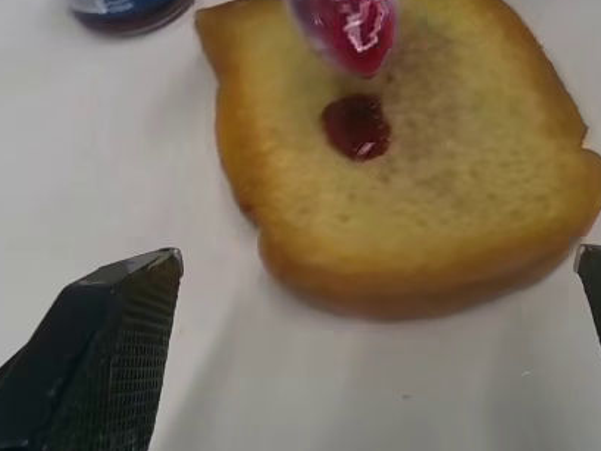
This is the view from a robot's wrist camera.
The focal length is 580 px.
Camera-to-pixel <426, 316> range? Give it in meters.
0.159
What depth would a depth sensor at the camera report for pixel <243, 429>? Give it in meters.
0.150
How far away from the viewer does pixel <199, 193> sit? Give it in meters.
0.198
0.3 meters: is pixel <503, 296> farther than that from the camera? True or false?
False
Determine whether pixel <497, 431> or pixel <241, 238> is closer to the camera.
pixel <497, 431>
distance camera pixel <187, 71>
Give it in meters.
0.234
